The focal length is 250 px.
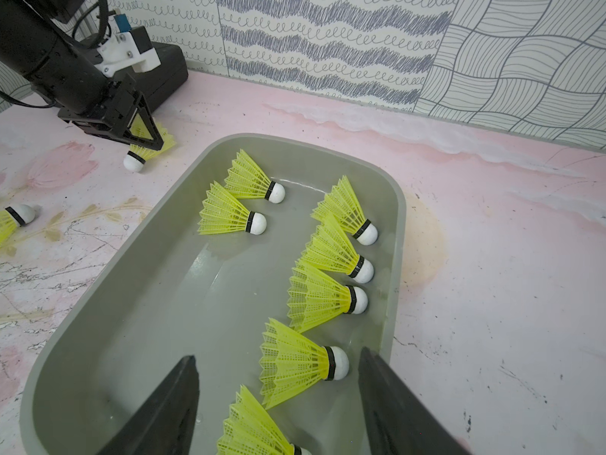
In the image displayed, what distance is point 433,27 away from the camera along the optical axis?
16.48 inches

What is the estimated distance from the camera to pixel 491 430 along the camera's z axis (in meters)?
0.239

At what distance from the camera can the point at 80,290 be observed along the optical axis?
272 millimetres

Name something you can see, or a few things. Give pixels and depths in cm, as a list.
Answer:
- grey storage box [81, 315]: 20.3 cm

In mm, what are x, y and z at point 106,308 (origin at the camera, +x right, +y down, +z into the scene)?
(-188, 72, 225)

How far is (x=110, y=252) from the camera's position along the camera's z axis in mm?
301

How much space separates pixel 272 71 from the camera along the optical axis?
54.0cm

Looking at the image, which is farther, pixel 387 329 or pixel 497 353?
pixel 497 353

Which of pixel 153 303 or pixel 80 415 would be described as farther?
pixel 153 303

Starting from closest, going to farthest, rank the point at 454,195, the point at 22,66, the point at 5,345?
1. the point at 22,66
2. the point at 5,345
3. the point at 454,195

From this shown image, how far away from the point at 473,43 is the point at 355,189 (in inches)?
12.08

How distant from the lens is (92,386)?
0.216 m

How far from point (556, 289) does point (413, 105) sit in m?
0.353

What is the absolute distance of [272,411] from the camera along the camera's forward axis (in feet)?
0.743

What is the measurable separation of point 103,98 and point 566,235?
595mm

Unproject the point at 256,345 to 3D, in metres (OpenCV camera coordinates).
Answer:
(-0.048, 0.110, 0.255)

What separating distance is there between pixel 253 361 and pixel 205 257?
0.413 ft

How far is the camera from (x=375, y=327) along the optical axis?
236 millimetres
